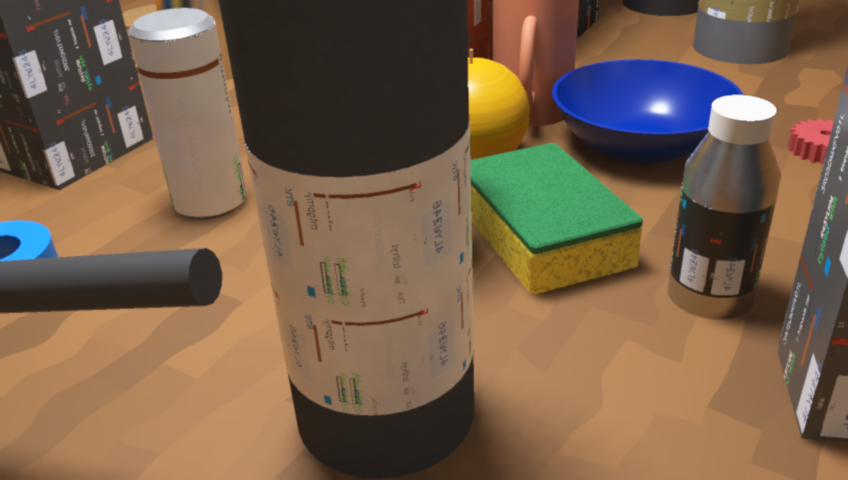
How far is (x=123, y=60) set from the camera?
0.633 metres

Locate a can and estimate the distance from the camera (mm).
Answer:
(190, 110), 518 mm

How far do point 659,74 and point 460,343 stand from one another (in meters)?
0.396

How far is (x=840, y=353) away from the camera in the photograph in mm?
345

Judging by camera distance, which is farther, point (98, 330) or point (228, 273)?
point (228, 273)

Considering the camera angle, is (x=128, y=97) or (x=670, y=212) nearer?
(x=670, y=212)

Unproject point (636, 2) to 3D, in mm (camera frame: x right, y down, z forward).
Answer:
(232, -259, 889)

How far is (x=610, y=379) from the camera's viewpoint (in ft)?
1.359

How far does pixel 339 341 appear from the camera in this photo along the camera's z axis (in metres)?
0.325

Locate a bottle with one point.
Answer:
[725,211]

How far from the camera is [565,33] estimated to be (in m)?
0.630

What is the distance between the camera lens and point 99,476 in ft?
1.235

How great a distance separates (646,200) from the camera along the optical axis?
55.9cm

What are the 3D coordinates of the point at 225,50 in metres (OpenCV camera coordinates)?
(-0.187, -0.179, 0.768)

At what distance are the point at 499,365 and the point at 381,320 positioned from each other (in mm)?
127

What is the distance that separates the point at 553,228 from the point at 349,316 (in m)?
0.188

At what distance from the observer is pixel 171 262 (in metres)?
0.301

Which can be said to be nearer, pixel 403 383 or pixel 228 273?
pixel 403 383

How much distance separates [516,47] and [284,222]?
38.0cm
